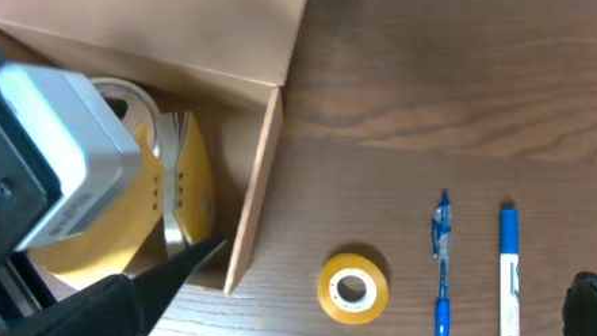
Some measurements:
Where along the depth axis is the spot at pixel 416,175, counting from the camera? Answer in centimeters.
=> The z-distance from the camera to the spot at pixel 416,175 is 37.8cm.
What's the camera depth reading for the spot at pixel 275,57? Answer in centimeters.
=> From where the picture was taken, the spot at pixel 275,57 is about 28.8cm away.
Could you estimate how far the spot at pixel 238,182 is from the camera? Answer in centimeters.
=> The depth of the spot at pixel 238,182 is 37.6cm.
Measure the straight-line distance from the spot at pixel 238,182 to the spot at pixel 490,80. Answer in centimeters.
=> Straight-line distance, the spot at pixel 238,182 to the spot at pixel 490,80: 24.4cm.
